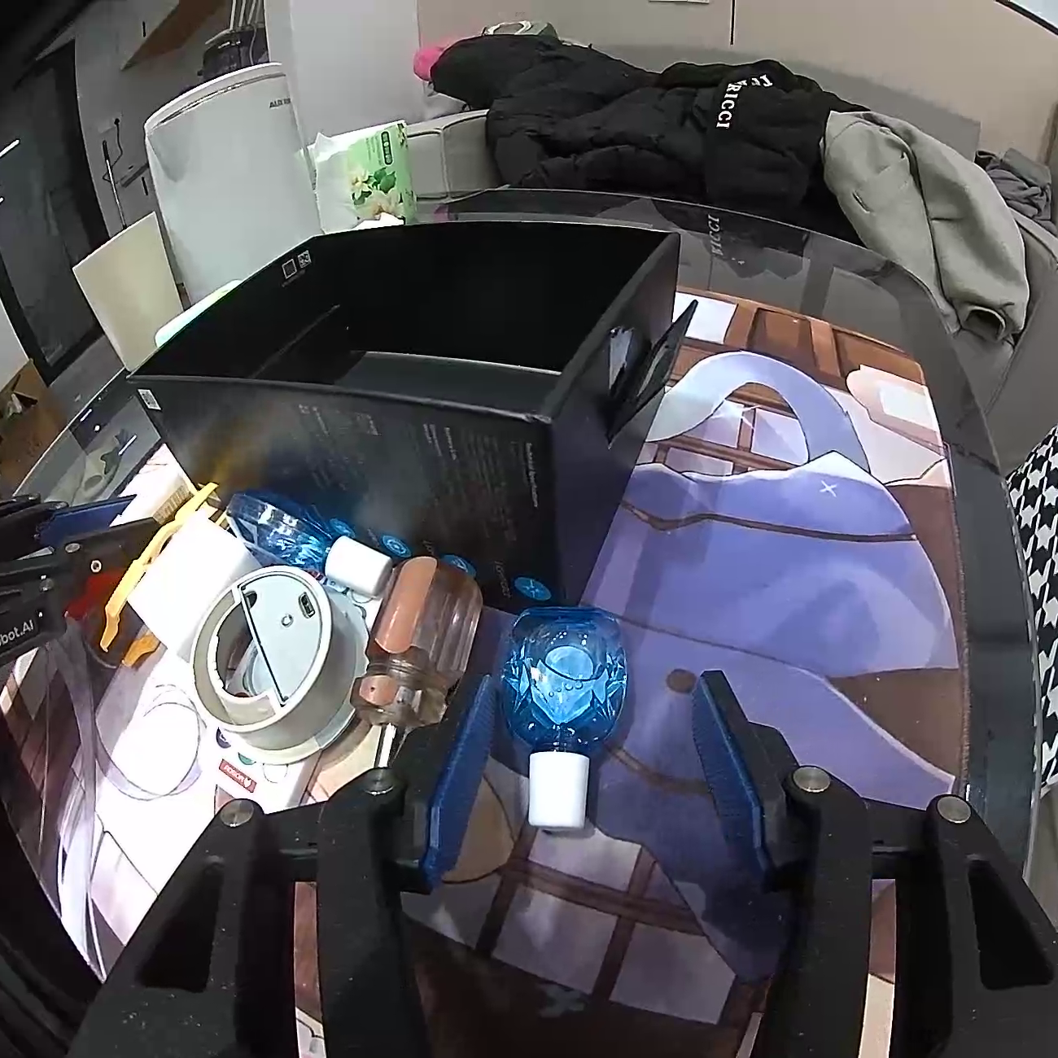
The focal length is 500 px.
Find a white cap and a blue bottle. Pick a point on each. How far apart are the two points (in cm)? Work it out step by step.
White cap: at (558, 776), depth ≈ 10.4 cm
Blue bottle: at (562, 670), depth ≈ 11.7 cm
Gap across the image ≈ 2.2 cm
Depth gap = 11.7 - 10.4 = 1.3 cm
Total distance = sqrt(gap across the image^2 + depth gap^2) = sqrt(2.2^2 + 1.3^2) = 2.6 cm
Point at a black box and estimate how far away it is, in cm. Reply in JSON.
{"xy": [454, 373], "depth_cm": 21.3}
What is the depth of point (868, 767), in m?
0.115
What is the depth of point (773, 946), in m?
0.090
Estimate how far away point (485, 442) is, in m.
0.091
